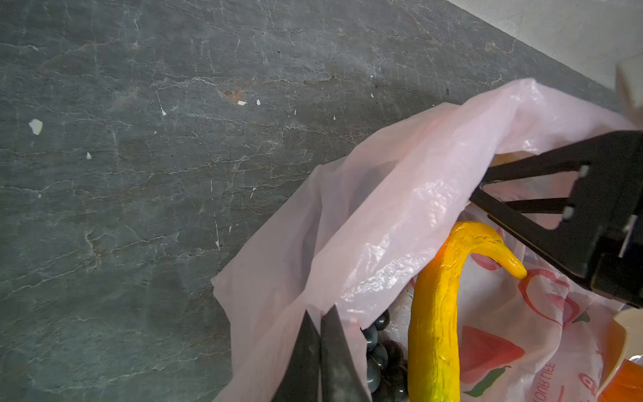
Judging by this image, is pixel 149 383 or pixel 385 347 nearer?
pixel 149 383

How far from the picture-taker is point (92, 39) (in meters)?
0.170

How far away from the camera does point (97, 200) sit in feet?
0.478

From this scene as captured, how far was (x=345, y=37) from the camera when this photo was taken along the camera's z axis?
0.257 meters

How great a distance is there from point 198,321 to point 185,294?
0.018 metres

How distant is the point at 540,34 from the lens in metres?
0.419

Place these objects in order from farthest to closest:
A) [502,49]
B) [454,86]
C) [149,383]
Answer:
[502,49] > [454,86] > [149,383]

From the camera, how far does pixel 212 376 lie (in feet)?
0.462

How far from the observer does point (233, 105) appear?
0.630ft

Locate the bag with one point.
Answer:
[401, 208]

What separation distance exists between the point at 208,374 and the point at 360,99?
0.814 ft

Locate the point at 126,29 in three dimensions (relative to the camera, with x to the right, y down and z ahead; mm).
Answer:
(-156, -121, 180)

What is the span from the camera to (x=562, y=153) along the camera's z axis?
124 millimetres

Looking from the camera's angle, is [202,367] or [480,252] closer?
[202,367]

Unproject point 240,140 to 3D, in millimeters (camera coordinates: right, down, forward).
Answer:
(-67, -40, 186)

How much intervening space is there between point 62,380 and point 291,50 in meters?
0.274

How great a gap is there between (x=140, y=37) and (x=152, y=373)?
22.7 centimetres

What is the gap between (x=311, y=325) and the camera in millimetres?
76
